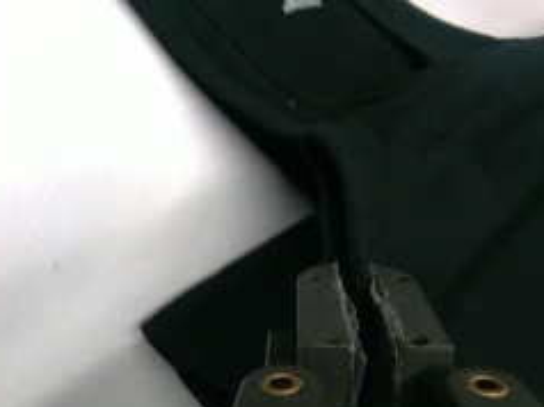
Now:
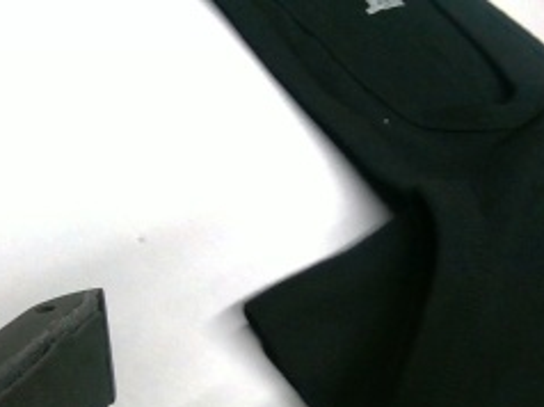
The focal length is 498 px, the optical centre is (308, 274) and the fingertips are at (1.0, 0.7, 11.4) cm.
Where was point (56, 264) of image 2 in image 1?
out of view
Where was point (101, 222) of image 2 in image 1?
[15, 250]
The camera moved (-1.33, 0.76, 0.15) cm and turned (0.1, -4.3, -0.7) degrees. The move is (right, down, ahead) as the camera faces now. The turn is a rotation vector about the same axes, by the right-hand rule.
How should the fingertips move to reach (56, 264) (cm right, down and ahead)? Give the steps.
Same point in image 1: out of view, so can't triangulate
Depth ≈ 14.1 cm
Right of the camera = (x - centre x) * depth / focal length = (56 - 308) * 14.1 / 498 = -7.1 cm
Down from the camera = (y - centre y) * depth / focal length = (264 - 274) * 14.1 / 498 = -0.3 cm
Offset = (right, down, depth) - fingertips = (-7.1, -0.3, 14.1) - (1.0, 0.7, 11.4) = (-8.1, -1.0, 2.7) cm
Between the fingers? no
